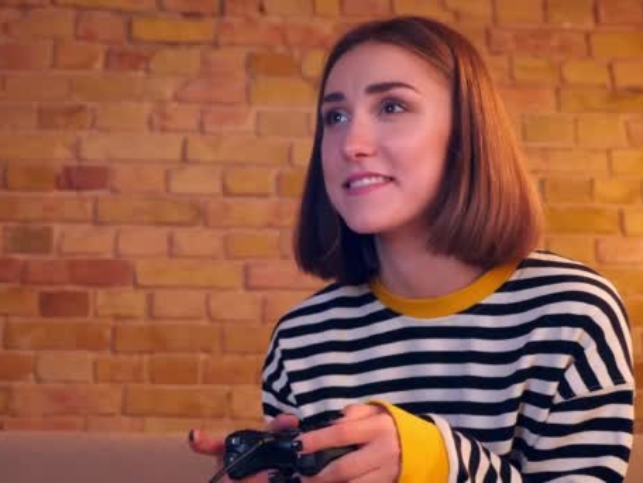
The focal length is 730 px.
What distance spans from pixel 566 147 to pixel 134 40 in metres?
1.14

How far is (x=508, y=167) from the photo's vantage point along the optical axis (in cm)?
96

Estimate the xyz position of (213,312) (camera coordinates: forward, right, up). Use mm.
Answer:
(1779, -265, -175)

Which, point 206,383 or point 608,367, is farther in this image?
point 206,383

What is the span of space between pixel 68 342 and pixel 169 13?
2.84ft

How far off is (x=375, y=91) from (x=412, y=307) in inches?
11.0

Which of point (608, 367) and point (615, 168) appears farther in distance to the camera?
point (615, 168)

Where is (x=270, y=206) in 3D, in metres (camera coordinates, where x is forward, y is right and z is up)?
(1.82, -0.13, 0.09)

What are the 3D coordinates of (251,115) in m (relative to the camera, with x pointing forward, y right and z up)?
(1.84, -0.18, 0.32)

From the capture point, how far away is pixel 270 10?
1881mm

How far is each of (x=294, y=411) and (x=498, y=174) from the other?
1.42 ft

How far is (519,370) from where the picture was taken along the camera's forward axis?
856mm

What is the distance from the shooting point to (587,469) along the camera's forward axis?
0.80 meters

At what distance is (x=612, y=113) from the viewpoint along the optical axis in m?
1.91

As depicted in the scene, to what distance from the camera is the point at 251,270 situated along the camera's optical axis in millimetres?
1799

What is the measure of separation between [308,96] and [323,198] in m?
0.82

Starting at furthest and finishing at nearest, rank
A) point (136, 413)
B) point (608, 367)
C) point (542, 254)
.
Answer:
point (136, 413)
point (542, 254)
point (608, 367)

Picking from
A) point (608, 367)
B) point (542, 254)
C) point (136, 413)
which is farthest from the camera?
point (136, 413)

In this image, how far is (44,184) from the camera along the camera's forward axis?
70.0 inches

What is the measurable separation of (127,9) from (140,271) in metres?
0.68

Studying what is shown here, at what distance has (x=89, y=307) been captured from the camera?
1.76 metres

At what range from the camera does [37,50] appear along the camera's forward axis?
182 cm

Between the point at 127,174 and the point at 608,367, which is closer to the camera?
the point at 608,367
